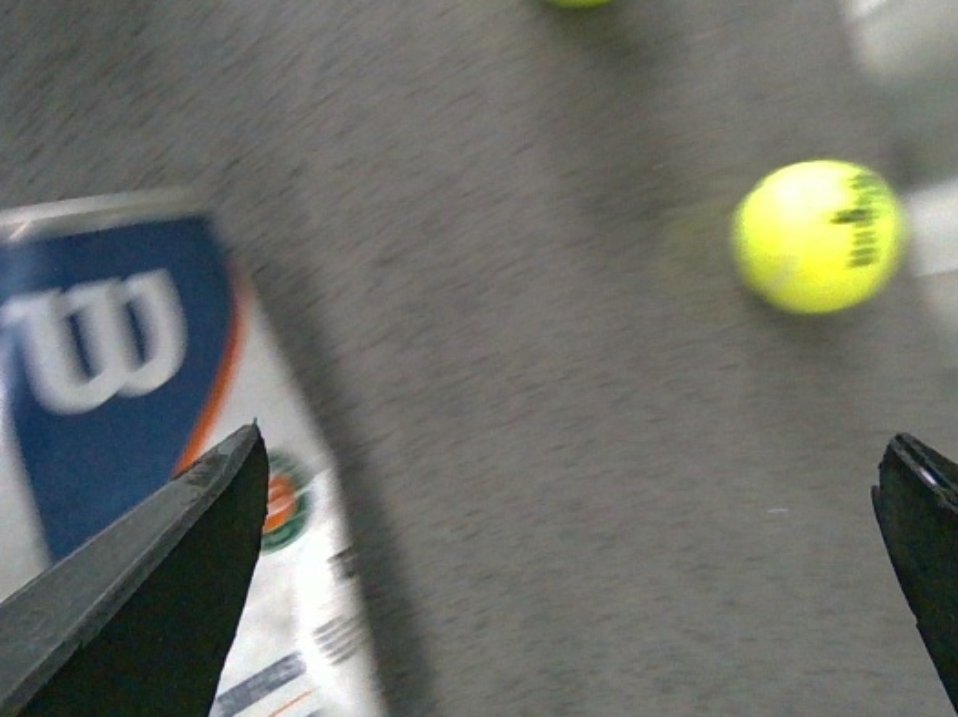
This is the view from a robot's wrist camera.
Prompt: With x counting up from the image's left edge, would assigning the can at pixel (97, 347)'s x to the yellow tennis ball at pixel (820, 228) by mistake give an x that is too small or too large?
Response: Too small.

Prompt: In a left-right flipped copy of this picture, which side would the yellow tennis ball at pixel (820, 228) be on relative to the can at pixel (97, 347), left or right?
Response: Left.

